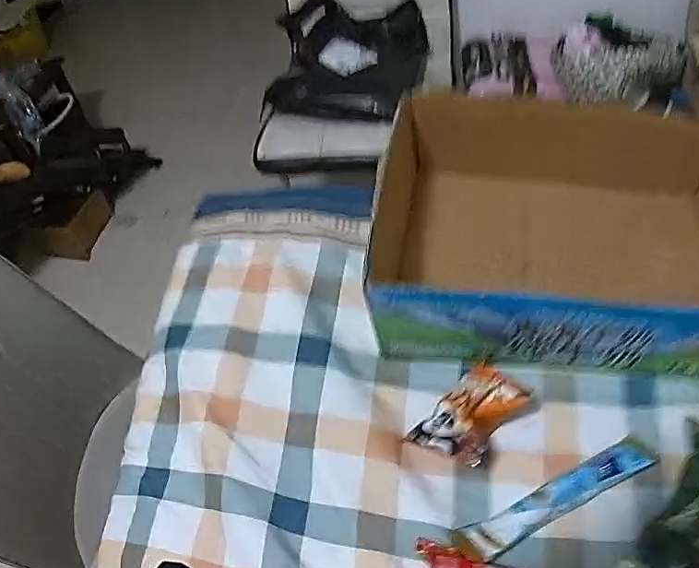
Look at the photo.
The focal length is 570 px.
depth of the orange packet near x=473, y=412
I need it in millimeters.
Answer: 415 millimeters
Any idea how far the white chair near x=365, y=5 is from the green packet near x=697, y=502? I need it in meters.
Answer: 1.27 meters
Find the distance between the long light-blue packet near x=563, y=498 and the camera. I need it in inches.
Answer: 15 inches
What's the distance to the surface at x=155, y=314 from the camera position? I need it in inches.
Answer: 60 inches
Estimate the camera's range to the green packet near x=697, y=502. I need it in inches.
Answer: 13 inches
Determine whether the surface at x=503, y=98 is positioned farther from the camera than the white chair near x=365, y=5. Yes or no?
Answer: no
